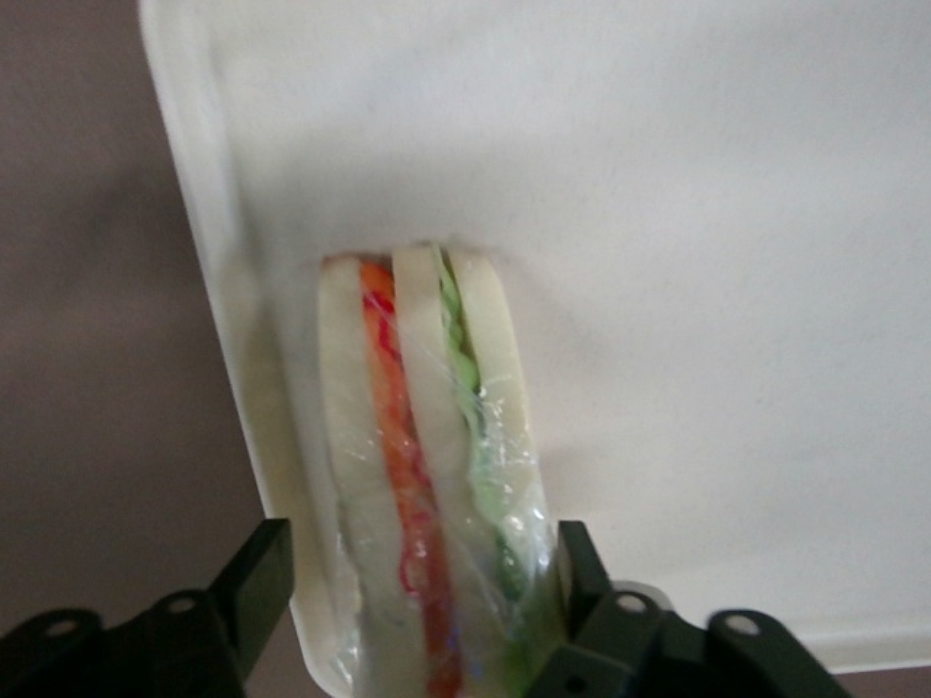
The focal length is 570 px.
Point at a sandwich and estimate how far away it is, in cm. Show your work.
Location: (444, 527)
Opposite edges: (337, 485), (538, 463)
Apparent span = sqrt((538 - 337)**2 + (485 - 463)**2) = 202 px
Real span ~ 4.7 cm
Depth = focal length * real span / apparent span = 570 * 4.7 / 202 = 13.3 cm
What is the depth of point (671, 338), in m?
0.17
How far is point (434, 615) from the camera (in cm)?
11.8
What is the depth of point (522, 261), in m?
0.16
